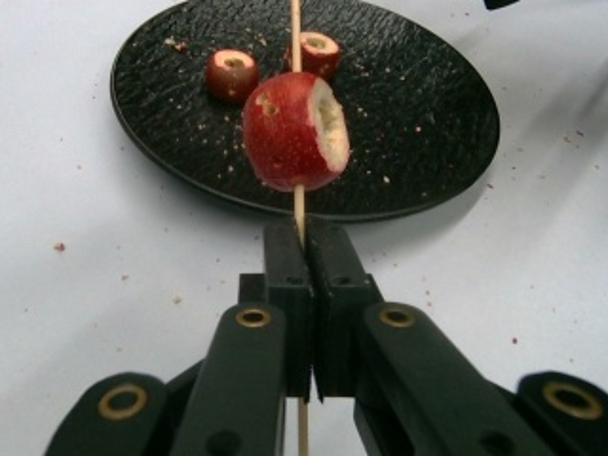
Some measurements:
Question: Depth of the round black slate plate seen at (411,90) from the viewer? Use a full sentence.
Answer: The round black slate plate seen at (411,90) lies at roughly 24.6 centimeters from the camera.

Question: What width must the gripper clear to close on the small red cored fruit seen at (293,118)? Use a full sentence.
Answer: A grasp on the small red cored fruit seen at (293,118) requires a jaw opening of about 2.1 centimeters.

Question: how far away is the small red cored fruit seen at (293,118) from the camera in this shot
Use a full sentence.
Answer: The small red cored fruit seen at (293,118) has a depth from the camera of 8.4 centimeters.

